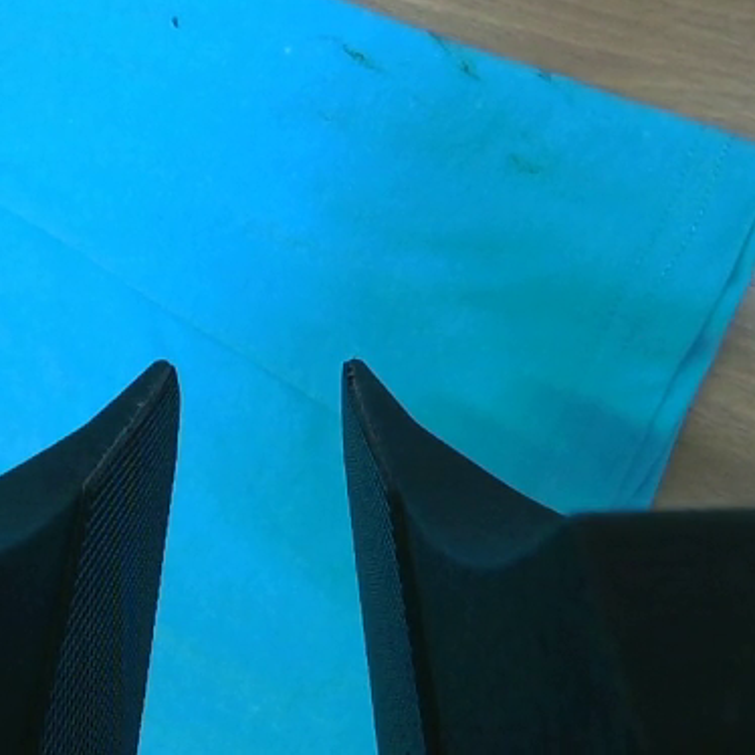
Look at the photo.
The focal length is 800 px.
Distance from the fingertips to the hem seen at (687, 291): 11 centimetres.
